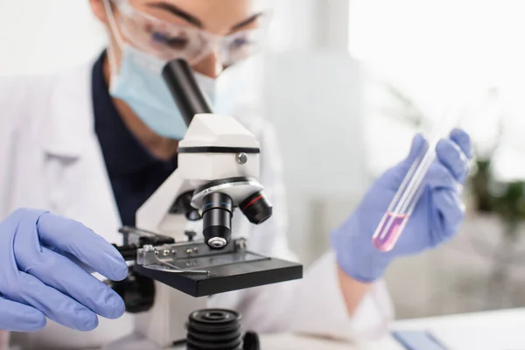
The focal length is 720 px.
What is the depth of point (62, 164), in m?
0.822
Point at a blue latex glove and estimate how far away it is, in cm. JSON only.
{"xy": [423, 219], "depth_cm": 77.3}
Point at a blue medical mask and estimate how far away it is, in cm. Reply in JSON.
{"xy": [152, 92], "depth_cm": 81.8}
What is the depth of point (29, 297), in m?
0.602
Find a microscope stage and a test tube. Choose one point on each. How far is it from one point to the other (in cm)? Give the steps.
Microscope stage: at (224, 272), depth ≈ 59.7 cm
Test tube: at (410, 190), depth ≈ 73.0 cm
Offset in the image plane ≈ 19.4 cm
Depth offset = 73.0 − 59.7 = 13.3 cm
Straight-line distance = √(offset in the image plane² + depth offset²) = √(19.4² + 13.3²) = 23.5 cm
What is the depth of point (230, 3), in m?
0.772
